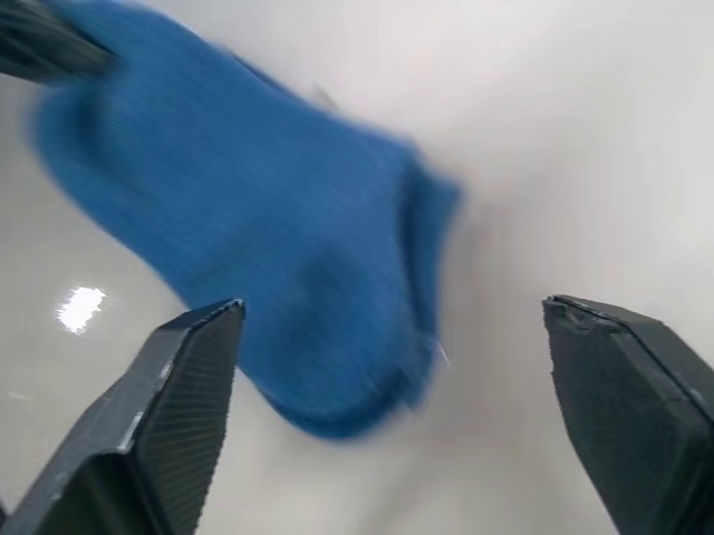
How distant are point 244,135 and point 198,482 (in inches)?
3.91

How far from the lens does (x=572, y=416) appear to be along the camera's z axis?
8.7 cm

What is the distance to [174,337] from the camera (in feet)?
0.24

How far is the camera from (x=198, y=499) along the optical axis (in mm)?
73

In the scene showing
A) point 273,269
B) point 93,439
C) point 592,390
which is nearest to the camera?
point 93,439

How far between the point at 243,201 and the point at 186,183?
0.02 meters

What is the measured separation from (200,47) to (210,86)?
0.62 inches

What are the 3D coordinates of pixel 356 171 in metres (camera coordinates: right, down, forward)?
(0.001, -0.026, 0.117)

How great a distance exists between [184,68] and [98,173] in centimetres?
4.4

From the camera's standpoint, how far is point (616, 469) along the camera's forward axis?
0.07 m

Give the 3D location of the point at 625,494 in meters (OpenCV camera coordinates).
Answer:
(0.044, 0.037, 0.070)

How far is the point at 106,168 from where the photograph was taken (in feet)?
0.47

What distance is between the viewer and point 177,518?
0.07m

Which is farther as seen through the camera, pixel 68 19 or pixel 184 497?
pixel 68 19

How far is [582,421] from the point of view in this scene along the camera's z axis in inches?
3.27

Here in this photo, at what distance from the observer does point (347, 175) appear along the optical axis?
0.12m

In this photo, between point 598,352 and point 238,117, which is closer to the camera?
point 598,352

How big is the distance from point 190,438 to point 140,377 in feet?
0.04

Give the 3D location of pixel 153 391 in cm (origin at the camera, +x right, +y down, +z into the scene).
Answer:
(-2.8, 1.8, 6.3)

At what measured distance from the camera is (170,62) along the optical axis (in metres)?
0.14

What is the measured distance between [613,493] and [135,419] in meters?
0.08

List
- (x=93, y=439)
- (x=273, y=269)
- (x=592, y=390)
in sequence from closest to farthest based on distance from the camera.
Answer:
(x=93, y=439) < (x=592, y=390) < (x=273, y=269)

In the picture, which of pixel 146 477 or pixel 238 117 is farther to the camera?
pixel 238 117
